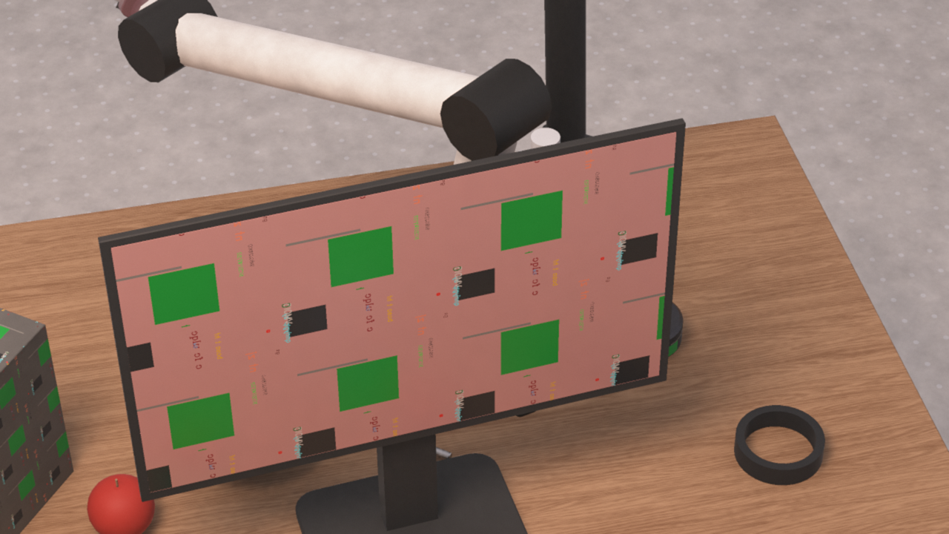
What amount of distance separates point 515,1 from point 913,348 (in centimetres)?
119.5

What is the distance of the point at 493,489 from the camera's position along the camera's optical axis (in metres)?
2.255

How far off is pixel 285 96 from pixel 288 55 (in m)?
1.763

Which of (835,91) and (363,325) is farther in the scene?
(835,91)

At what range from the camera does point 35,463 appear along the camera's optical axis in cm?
221.3

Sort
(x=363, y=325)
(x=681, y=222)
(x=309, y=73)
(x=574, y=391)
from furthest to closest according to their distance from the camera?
1. (x=681, y=222)
2. (x=309, y=73)
3. (x=574, y=391)
4. (x=363, y=325)

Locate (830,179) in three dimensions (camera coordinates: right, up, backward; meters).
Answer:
(0.647, 0.158, -3.923)

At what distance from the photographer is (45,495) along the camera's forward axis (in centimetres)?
225.2

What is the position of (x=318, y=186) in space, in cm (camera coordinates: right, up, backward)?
(-19.1, 9.8, -263.8)

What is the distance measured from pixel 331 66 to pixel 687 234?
501mm

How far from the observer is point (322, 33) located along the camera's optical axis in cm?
426.9

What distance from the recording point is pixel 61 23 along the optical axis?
14.105 feet

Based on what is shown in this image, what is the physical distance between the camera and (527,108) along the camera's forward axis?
88.90 inches

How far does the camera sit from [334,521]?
222.5 cm

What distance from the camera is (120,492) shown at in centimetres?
218.6

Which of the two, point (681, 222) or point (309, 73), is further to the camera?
point (681, 222)

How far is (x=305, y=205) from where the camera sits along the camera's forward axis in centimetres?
188.4

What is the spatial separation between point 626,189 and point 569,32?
16.02 inches

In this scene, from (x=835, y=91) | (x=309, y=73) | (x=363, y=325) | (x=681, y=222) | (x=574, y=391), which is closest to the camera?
(x=363, y=325)

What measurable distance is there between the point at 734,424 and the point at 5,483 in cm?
77.2

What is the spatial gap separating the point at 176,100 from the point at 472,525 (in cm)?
205.9

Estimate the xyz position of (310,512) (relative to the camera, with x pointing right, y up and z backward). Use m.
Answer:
(-0.170, -0.254, -2.234)
